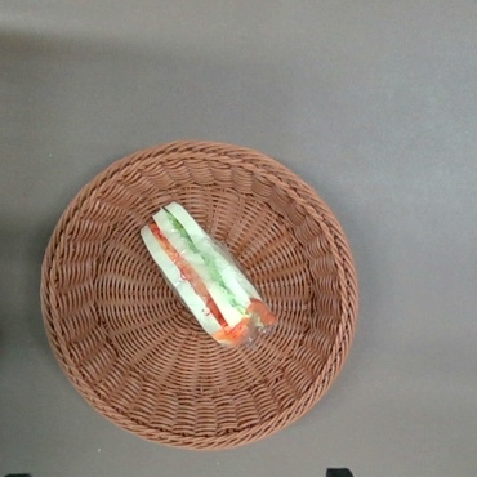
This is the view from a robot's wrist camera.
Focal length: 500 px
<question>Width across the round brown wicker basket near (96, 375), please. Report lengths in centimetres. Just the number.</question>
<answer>29.0</answer>
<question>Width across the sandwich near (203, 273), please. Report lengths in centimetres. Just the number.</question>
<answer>5.4</answer>
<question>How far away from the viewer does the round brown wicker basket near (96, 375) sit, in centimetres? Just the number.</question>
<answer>49.3</answer>
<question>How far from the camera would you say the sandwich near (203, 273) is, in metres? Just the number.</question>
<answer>0.413</answer>
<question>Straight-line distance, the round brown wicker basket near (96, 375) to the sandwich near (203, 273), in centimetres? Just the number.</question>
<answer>16.9</answer>
